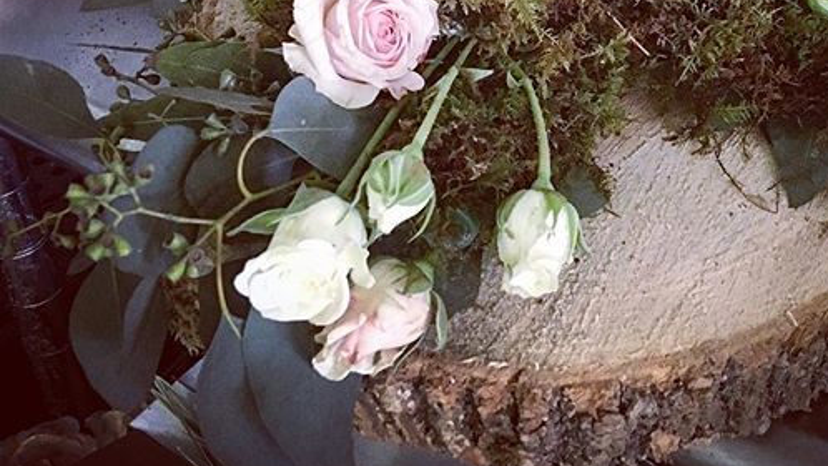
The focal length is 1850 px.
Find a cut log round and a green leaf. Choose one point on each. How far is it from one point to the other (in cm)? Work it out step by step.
Cut log round: at (665, 320), depth: about 68.7 cm
Green leaf: at (118, 333), depth: about 67.1 cm
Offset in the image plane: about 19.9 cm
Depth offset = 68.7 - 67.1 = 1.6 cm
Straight-line distance = sqrt(offset in the image plane^2 + depth offset^2) = sqrt(19.9^2 + 1.6^2) = 20.0 cm
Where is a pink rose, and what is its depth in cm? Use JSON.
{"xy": [359, 30], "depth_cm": 65.6}
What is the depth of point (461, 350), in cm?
67.5
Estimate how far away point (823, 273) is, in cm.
70.8
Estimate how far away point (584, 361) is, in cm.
67.4
